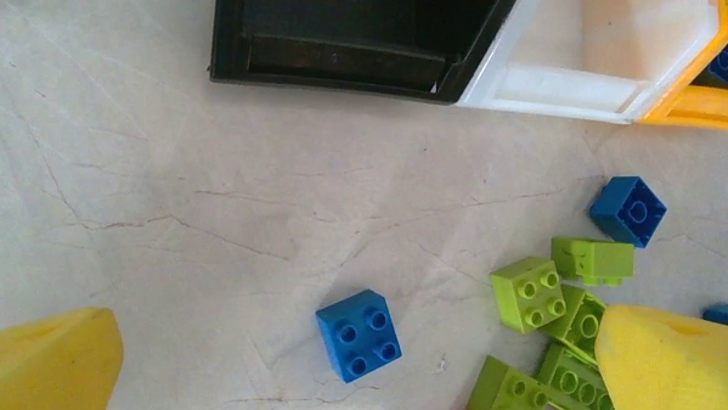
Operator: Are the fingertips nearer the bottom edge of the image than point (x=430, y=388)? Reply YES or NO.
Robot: NO
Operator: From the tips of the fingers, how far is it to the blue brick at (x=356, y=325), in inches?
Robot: 5.5 inches
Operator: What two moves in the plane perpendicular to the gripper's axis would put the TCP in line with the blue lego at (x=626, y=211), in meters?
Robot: Right by 0.164 meters and down by 0.085 meters
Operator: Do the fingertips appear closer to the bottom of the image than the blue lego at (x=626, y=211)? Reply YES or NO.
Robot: YES
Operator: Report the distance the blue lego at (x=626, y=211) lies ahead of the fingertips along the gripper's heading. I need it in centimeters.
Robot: 17.2 centimeters
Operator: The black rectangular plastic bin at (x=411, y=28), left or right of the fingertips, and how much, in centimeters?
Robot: Right by 3.1 centimeters
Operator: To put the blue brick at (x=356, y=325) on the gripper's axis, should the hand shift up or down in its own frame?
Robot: Down
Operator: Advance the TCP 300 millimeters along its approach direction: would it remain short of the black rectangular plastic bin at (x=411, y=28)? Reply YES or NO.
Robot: NO
